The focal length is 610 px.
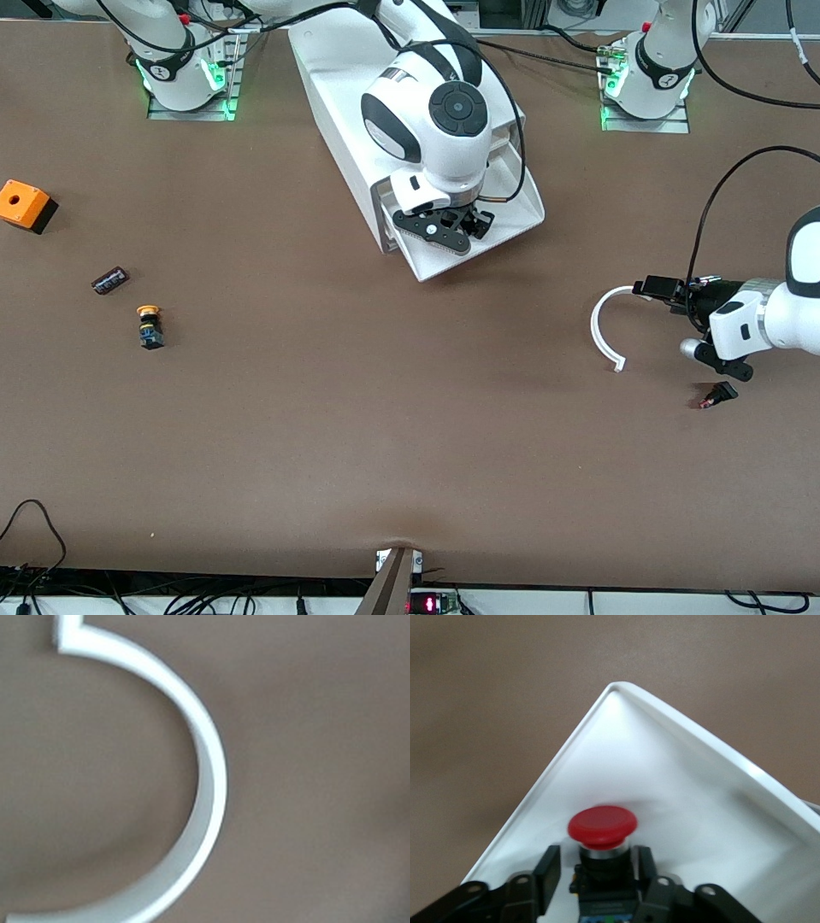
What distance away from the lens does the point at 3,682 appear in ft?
0.937

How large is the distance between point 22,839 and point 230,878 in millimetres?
118

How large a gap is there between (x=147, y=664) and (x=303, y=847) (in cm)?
15.5

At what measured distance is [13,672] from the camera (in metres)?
0.285

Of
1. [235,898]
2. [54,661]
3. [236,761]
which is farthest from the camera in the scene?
[235,898]

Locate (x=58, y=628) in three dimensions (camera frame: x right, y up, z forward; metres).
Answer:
(-0.060, 0.059, 0.273)

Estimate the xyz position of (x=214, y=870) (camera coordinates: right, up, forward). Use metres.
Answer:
(0.007, -0.059, 0.356)

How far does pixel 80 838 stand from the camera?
1.060 feet

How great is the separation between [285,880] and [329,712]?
0.109 m

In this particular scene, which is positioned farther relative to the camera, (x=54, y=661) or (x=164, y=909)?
(x=164, y=909)

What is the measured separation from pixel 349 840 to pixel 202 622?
0.559 ft

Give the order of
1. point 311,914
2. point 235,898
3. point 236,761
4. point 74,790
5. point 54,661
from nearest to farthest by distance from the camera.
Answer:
point 54,661 < point 74,790 < point 236,761 < point 235,898 < point 311,914

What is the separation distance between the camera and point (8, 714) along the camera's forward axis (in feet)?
0.954

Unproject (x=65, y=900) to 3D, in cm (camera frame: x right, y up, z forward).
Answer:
(-7.1, -6.9, 33.2)

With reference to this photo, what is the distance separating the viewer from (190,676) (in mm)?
310

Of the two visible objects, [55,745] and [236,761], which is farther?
[236,761]

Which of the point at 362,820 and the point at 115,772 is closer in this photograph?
the point at 115,772

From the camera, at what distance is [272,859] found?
367 millimetres

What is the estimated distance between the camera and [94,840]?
0.326 metres

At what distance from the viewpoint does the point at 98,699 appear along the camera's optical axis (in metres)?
0.301

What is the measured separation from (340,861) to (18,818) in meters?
0.194

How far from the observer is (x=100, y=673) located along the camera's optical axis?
0.297m

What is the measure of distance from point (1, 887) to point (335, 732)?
0.195 meters
